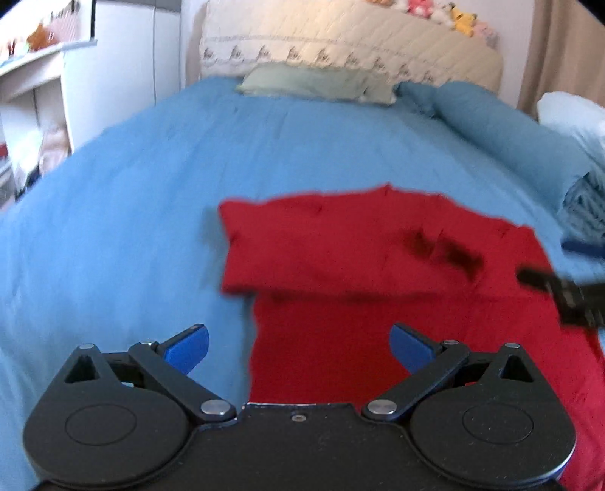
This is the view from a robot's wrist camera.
Query: the depth at the blue bed sheet at [132, 212]? Report lengths in cm. Answer none if you can't see it.
Result: It's roughly 29.9 centimeters from the lens.
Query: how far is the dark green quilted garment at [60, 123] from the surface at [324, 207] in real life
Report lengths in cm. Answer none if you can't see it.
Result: none
